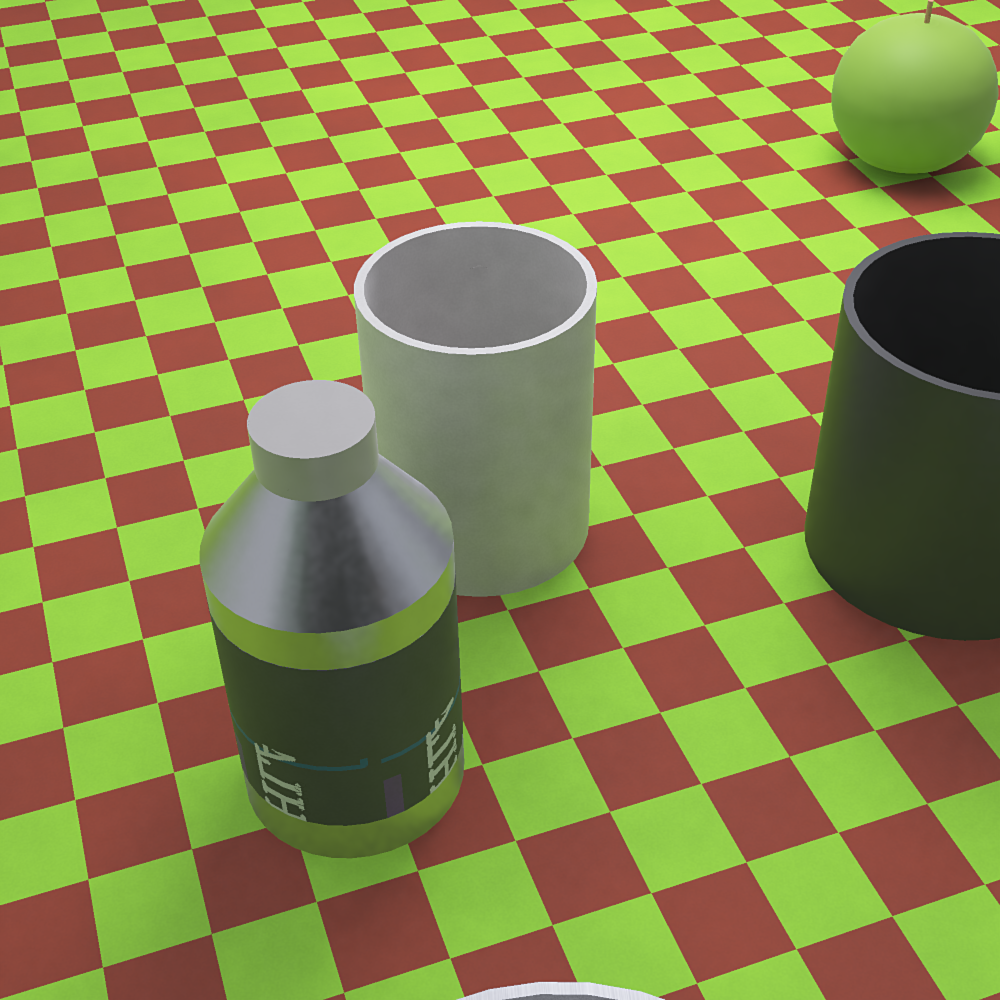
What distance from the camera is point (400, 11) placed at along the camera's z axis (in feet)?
2.759

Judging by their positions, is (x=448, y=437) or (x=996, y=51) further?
(x=996, y=51)

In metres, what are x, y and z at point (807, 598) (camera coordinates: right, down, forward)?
(0.101, 0.032, 0.475)

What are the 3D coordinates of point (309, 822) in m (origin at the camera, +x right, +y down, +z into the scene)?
(-0.052, 0.087, 0.392)

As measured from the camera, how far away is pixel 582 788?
0.418 m

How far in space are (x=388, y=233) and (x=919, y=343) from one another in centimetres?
26.1

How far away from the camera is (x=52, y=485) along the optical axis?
524mm

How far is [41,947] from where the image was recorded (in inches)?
15.01

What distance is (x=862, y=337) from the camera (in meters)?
0.422

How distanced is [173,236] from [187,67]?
0.179 metres

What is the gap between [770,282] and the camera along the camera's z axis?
0.618 m

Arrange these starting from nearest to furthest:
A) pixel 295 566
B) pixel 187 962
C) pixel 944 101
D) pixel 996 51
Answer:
pixel 295 566, pixel 187 962, pixel 944 101, pixel 996 51

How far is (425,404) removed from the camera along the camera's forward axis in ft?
1.408

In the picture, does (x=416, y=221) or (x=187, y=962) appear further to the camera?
(x=416, y=221)

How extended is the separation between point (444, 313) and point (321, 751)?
174 millimetres

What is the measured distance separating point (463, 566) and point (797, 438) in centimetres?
14.7

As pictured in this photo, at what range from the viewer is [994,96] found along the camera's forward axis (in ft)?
2.146

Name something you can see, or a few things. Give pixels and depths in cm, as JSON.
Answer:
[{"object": "bottle", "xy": [336, 629], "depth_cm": 34.2}]
